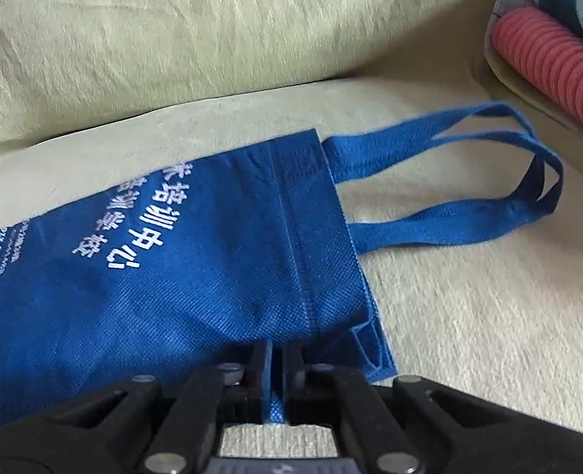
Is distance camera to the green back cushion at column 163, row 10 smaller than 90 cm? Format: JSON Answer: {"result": true}
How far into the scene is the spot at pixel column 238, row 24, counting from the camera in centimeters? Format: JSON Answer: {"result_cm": 55.1}
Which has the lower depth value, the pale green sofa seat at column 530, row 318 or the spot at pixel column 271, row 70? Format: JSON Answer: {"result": "pale green sofa seat at column 530, row 318"}
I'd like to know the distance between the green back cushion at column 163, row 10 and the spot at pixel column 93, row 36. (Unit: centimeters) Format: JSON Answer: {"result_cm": 12.6}
